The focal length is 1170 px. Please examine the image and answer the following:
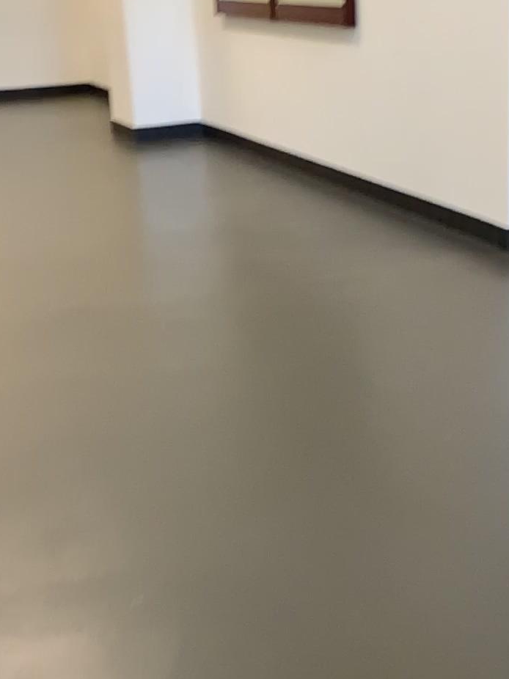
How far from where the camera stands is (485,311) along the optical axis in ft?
12.6

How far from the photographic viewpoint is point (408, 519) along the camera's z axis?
2502mm

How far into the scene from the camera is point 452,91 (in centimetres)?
464

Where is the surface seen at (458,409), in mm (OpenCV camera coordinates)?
(534, 185, 3059)

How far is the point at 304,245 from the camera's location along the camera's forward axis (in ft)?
15.6

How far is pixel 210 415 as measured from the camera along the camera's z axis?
123 inches

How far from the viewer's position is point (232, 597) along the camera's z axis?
2.25 metres

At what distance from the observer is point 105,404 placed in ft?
10.6

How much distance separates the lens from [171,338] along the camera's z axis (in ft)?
12.2

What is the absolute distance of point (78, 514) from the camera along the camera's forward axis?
262 cm
